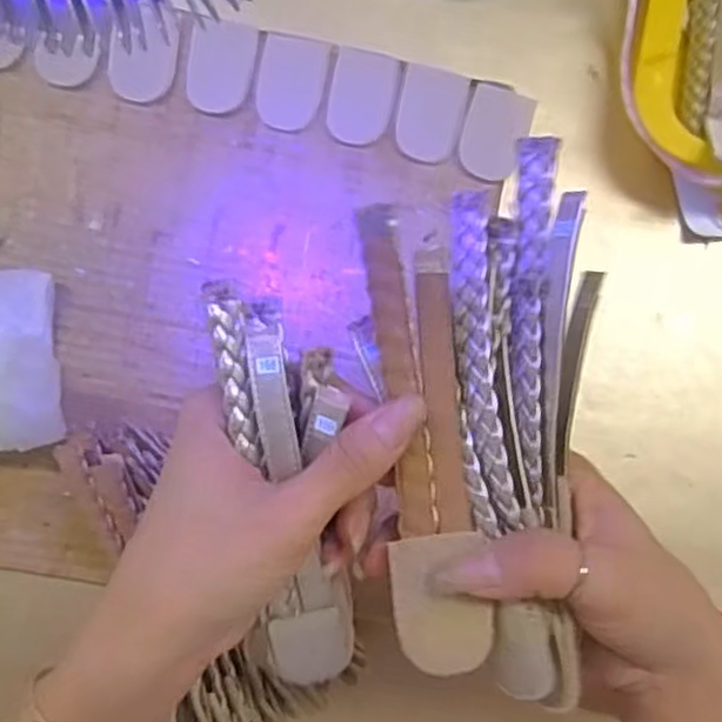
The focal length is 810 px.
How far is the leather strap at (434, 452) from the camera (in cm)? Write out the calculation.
Endpoints: (387, 206), (452, 678)
Real size: about 15.9 cm
Apparent size = sqrt((452 - 387)^2 + (678 - 206)^2) = 476 px
Depth = focal length * real size / apparent size = 810 * 15.9 / 476 = 27.1 cm
